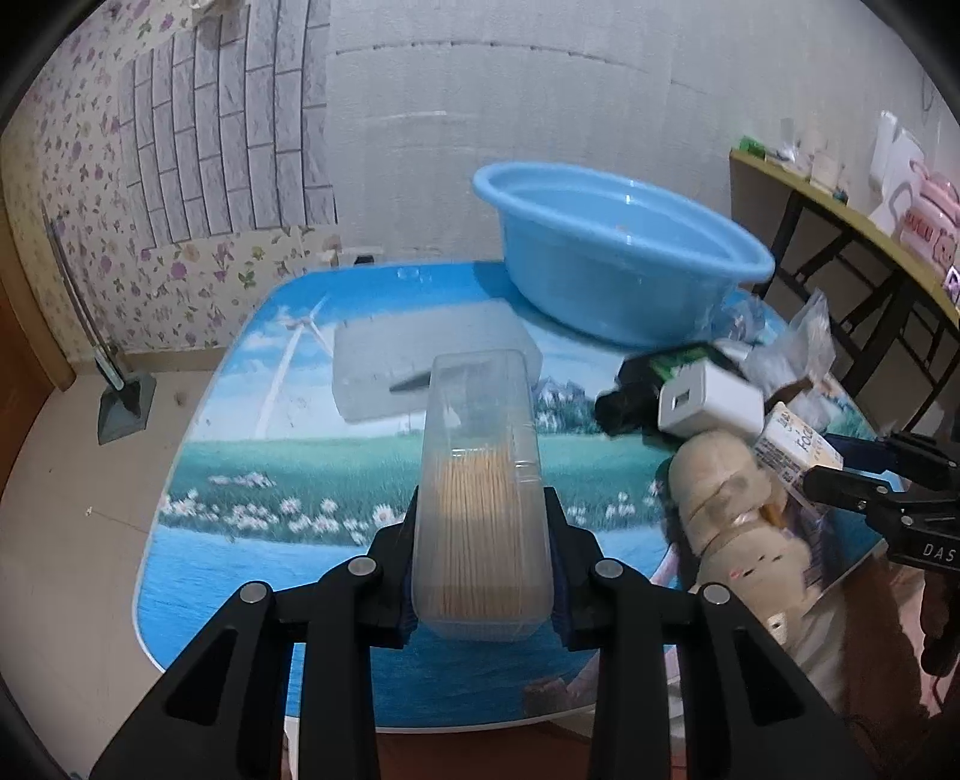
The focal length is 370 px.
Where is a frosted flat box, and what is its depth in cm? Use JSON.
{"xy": [419, 359], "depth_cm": 18.8}
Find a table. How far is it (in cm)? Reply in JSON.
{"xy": [239, 480], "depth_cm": 16.1}
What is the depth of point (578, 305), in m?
0.234
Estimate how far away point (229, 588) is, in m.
0.120
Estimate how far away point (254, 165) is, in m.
0.573
